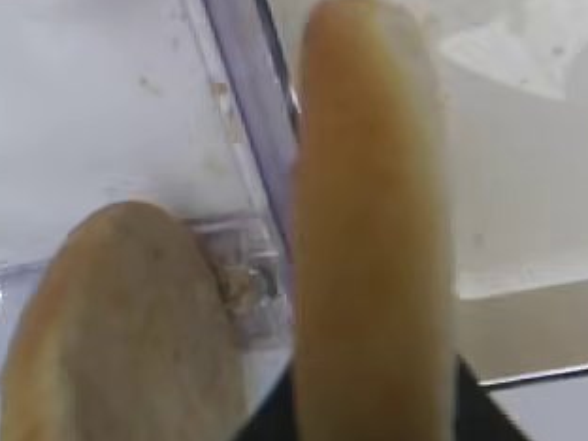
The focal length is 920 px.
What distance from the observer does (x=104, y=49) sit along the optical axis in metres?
0.216

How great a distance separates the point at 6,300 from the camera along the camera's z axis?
0.827ft

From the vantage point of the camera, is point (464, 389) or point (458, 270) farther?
point (458, 270)

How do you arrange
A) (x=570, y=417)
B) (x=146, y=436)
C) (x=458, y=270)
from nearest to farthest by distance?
(x=146, y=436), (x=458, y=270), (x=570, y=417)

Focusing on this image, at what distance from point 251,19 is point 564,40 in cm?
7.0

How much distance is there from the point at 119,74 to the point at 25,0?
0.026m

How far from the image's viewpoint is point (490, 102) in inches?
8.18

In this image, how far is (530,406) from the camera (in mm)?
250

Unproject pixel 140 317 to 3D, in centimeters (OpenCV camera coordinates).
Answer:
(-3.0, 1.9, 18.7)

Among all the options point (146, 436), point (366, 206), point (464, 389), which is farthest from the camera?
point (146, 436)

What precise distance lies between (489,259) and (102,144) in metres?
0.099

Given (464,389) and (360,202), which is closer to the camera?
(360,202)

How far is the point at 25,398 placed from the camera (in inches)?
6.26

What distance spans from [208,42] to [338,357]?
0.474 ft

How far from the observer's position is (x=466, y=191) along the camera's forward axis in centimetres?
21.9

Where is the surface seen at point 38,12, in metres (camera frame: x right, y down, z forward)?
(-0.057, -0.047, 0.214)

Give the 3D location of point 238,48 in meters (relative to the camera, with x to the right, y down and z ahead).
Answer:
(-0.013, -0.039, 0.212)

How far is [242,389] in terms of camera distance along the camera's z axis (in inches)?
9.26

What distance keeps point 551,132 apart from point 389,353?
0.144 metres

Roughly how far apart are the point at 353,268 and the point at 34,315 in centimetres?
10.3

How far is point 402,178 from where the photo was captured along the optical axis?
77 millimetres

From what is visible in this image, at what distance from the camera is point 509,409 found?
252 mm

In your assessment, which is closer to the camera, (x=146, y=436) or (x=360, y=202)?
(x=360, y=202)
